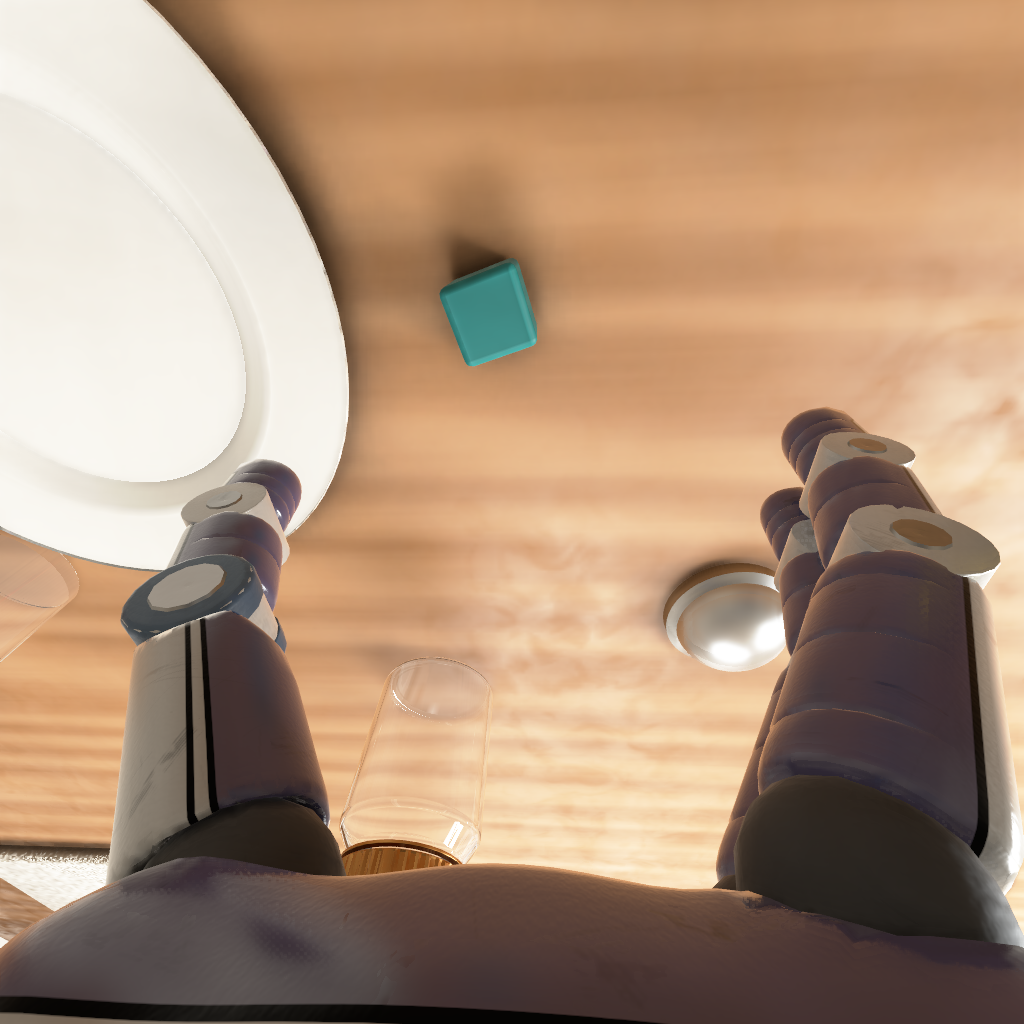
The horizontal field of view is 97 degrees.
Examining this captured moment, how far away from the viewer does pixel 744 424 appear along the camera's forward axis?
0.707ft

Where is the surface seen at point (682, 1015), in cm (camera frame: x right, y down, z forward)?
(0.9, 2.7, 2.4)

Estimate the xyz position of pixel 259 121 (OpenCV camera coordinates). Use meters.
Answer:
(-0.091, -0.141, 0.163)

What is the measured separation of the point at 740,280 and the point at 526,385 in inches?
3.81

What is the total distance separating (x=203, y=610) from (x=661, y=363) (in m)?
0.193

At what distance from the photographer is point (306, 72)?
0.508 ft

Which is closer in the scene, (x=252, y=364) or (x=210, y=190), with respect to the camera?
(x=210, y=190)

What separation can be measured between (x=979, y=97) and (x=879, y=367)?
8.9 cm

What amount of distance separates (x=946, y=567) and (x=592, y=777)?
40.0 centimetres

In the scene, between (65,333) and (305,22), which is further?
(65,333)

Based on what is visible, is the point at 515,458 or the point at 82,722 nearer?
the point at 515,458

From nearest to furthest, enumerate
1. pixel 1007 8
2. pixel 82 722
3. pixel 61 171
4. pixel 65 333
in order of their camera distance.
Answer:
pixel 1007 8 < pixel 61 171 < pixel 65 333 < pixel 82 722

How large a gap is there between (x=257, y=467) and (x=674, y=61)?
0.612ft

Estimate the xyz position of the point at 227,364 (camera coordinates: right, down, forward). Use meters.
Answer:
(-0.130, -0.067, 0.206)

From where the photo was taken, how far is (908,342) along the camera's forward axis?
0.193 m

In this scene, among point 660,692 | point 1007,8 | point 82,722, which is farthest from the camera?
point 82,722

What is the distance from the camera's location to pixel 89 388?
21.5cm

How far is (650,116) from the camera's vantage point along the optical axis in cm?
15.7

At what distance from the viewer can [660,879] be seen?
1.637 feet

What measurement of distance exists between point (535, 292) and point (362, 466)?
121 mm

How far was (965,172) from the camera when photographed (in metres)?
0.162

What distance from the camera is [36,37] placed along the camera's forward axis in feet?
0.465

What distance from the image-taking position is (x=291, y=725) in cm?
6.1
